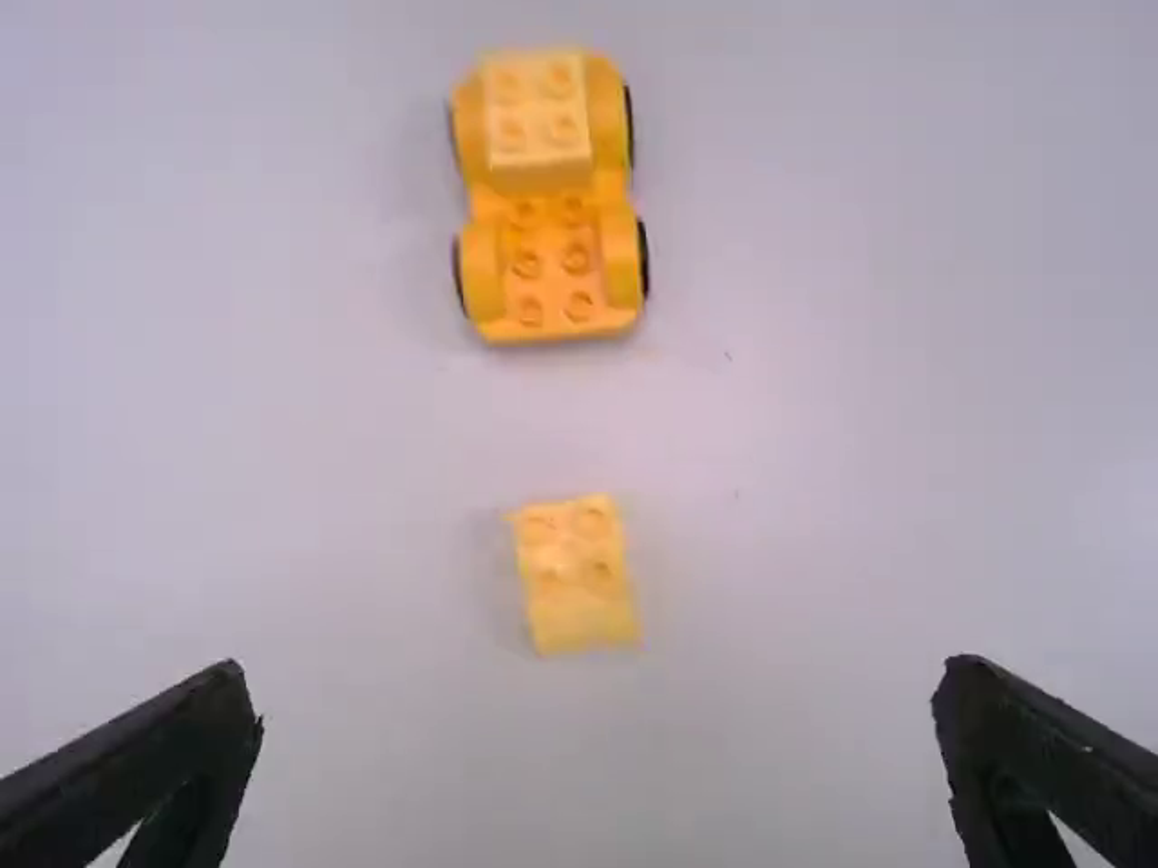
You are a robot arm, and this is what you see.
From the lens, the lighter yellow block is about 215 mm away.
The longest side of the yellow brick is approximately 46 mm.
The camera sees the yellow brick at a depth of 212 mm.
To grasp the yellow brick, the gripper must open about 33 mm.
